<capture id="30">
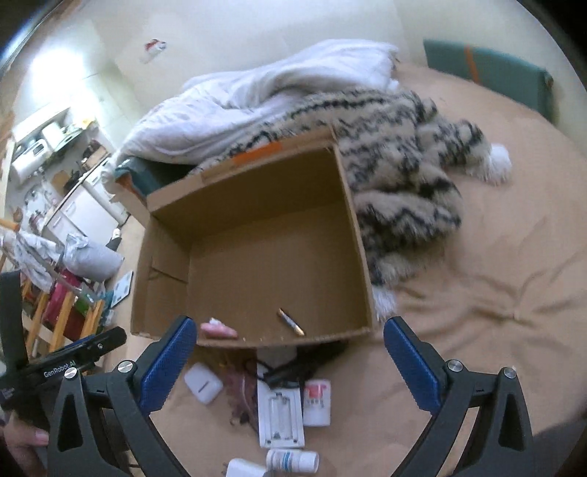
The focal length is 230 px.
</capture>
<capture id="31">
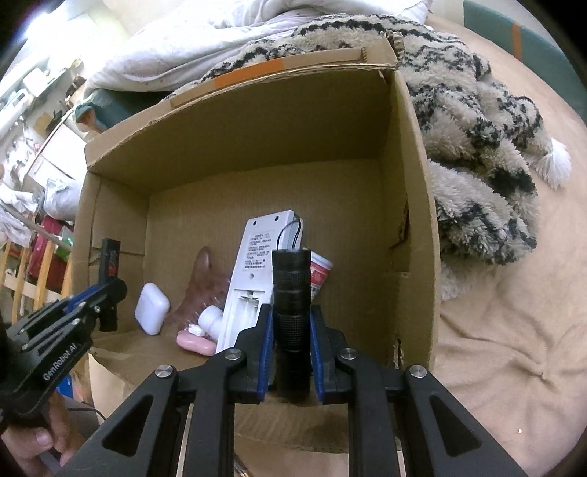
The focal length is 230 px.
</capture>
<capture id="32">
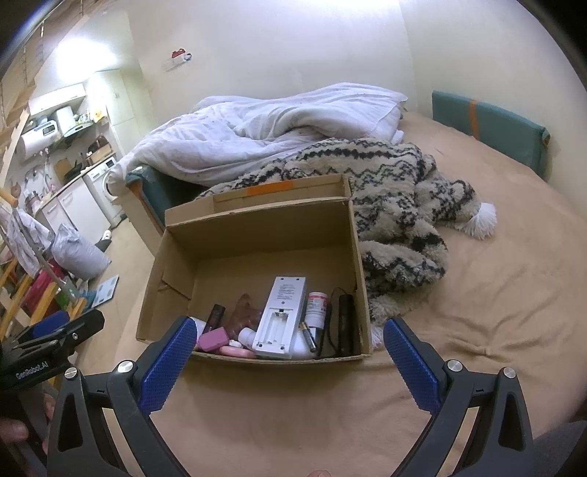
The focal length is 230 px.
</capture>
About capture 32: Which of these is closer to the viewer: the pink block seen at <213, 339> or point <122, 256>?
The pink block seen at <213, 339> is nearer the lens.
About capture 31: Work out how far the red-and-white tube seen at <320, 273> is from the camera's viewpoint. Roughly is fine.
The red-and-white tube seen at <320, 273> sits about 6 inches away.
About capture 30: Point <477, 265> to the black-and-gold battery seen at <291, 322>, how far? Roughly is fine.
Somewhere around 10 inches.
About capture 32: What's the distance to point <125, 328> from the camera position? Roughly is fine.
Looks like 15 inches.
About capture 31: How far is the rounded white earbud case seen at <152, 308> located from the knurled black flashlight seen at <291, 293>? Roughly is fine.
Approximately 7 inches.
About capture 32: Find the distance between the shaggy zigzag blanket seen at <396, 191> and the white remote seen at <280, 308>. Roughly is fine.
Estimated: 11 inches.
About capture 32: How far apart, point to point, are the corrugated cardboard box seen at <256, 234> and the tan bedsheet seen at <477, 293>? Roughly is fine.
That's roughly 14 inches.
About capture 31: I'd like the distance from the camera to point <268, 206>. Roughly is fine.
Approximately 8 inches.
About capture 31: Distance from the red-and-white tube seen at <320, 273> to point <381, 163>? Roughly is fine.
Roughly 4 inches in a straight line.
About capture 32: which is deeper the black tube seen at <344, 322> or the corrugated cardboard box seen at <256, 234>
I think the corrugated cardboard box.
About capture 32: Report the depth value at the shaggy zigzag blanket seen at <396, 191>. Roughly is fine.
Maybe 15 inches.
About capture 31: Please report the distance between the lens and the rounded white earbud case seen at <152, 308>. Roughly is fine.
Estimated at 8 inches.
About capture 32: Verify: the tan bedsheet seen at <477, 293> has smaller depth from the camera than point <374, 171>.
yes
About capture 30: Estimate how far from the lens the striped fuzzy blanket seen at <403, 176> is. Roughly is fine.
It's roughly 10 inches from the lens.
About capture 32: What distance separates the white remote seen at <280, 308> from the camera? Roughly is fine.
About 11 inches.
